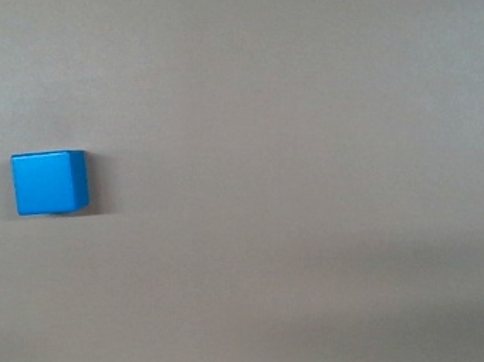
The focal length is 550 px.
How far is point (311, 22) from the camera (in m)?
0.467
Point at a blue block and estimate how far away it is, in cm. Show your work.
Pixel: (50, 179)
Edges: (14, 185), (86, 180)
Apparent size = √((86 − 14)² + (185 − 180)²) = 72 px
True size ≈ 5.9 cm
Distance = focal length × true size ÷ apparent size = 550 × 5.9 ÷ 72 = 45.1 cm
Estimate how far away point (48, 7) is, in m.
0.472
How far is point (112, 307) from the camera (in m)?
0.510
